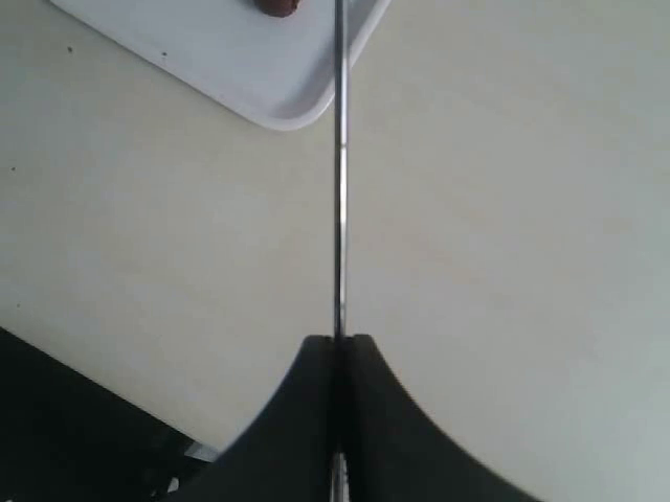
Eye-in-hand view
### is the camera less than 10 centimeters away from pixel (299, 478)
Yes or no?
Yes.

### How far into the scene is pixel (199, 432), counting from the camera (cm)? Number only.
31.2

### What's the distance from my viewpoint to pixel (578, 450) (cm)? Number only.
30.1

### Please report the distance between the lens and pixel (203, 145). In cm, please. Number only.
30.7

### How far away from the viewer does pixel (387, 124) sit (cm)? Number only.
30.2

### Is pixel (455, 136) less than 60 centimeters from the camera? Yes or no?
Yes.

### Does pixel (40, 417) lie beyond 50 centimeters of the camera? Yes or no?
No.

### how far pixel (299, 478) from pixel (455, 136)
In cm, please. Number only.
26.2

